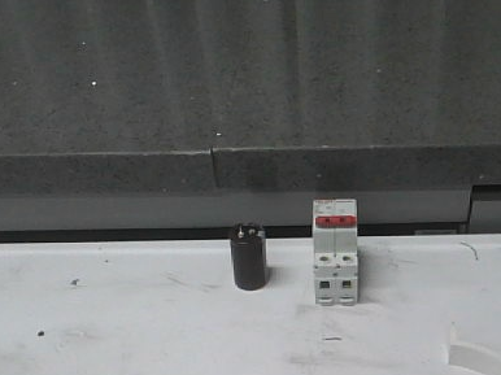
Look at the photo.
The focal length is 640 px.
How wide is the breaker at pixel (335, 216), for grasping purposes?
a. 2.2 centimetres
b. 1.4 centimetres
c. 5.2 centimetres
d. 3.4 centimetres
d
